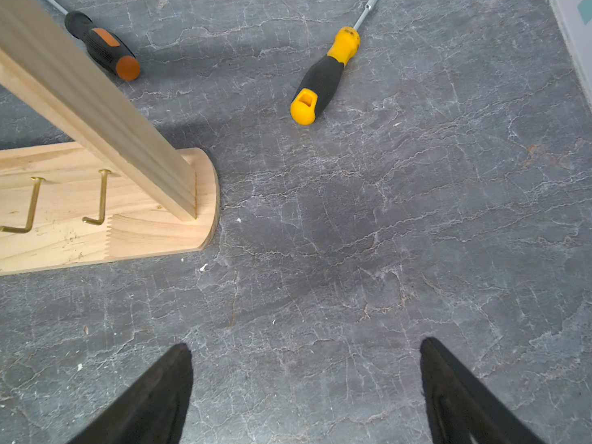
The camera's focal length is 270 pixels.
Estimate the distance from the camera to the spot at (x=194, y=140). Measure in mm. approx. 274 millimeters
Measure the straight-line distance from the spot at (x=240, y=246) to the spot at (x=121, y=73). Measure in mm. approx. 208 millimeters
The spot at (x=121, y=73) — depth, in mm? approx. 277 millimeters
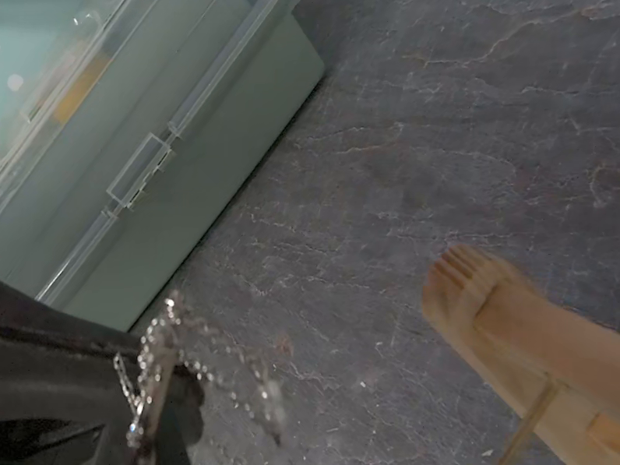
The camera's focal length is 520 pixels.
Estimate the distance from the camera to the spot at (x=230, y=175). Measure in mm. approx. 552 millimeters
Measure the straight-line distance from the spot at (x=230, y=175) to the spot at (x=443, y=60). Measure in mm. approx. 217 millimeters
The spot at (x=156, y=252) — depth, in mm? approx. 535 millimeters
